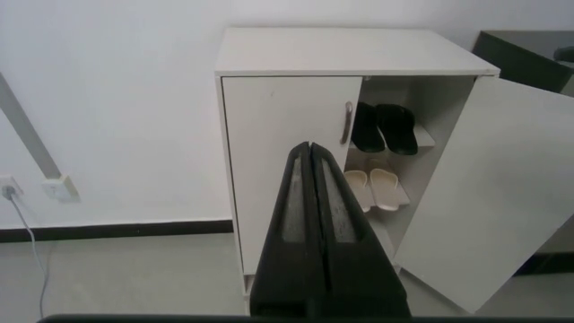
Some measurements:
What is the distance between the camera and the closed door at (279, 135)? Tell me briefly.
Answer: From the lens, the closed door at (279, 135) is about 23.1 inches away.
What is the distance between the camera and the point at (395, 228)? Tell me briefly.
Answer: From the lens, the point at (395, 228) is about 38.8 inches away.
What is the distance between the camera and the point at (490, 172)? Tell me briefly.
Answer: From the lens, the point at (490, 172) is about 25.4 inches away.
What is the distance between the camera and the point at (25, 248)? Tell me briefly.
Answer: From the lens, the point at (25, 248) is about 44.4 inches away.
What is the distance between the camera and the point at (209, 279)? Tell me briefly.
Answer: From the lens, the point at (209, 279) is about 42.3 inches away.
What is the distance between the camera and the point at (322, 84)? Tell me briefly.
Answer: From the lens, the point at (322, 84) is about 21.0 inches away.
